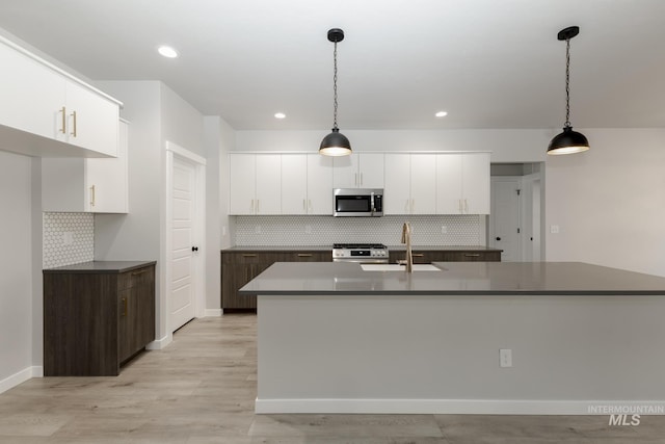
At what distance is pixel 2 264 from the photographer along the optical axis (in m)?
2.56

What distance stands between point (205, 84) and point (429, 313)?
10.0 feet

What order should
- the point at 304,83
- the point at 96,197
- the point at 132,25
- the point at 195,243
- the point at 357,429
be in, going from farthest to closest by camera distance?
1. the point at 195,243
2. the point at 304,83
3. the point at 96,197
4. the point at 132,25
5. the point at 357,429

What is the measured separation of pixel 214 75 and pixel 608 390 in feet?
13.0

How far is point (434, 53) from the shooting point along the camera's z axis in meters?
2.86

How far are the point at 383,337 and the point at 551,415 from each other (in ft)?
3.82

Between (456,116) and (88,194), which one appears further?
(456,116)

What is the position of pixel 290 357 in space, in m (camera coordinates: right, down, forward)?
(-0.27, 0.88, 2.24)

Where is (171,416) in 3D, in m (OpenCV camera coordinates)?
(-1.04, 1.26, 2.23)

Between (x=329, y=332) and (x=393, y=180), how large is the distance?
3.13 meters

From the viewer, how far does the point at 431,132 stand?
5.21 meters

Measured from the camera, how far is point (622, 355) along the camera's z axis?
2.20 meters

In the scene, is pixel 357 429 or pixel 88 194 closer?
pixel 357 429

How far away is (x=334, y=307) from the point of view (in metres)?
2.25

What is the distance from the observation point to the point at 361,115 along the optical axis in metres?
4.52

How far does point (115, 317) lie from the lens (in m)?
2.77

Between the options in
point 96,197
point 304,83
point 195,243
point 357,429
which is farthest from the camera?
point 195,243

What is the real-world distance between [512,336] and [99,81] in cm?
419

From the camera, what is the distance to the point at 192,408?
2.33m

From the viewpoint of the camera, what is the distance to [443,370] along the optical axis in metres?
2.23

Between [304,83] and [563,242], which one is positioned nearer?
[304,83]

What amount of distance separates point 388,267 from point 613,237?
4272 mm

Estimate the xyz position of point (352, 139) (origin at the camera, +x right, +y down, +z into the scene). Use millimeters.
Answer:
(307, -1246, 5219)
